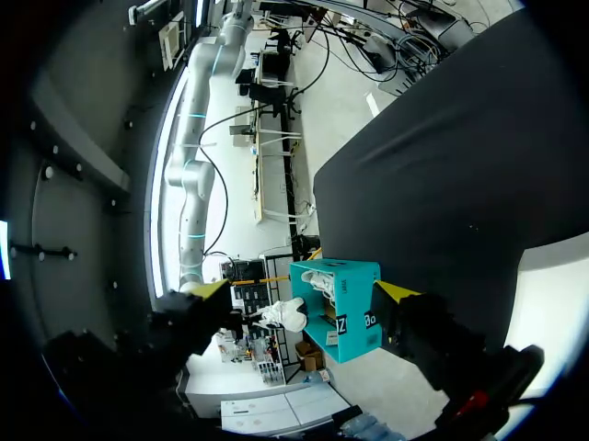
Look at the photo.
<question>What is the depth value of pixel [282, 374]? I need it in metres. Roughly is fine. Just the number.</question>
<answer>2.5</answer>
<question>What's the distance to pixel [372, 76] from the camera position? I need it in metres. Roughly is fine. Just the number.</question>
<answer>0.9</answer>
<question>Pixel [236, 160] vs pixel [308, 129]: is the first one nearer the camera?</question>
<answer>No.</answer>
